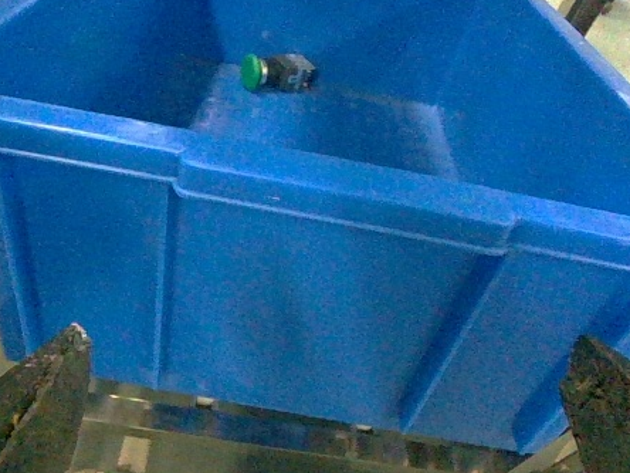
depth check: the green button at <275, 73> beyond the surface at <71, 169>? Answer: yes
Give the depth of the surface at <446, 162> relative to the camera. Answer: 56.2 cm
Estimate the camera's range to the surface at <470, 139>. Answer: 53.0 cm
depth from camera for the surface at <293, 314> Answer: 24.8 cm
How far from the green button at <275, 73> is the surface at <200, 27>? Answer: 9.4 cm
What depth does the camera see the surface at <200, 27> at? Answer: 59.7 cm
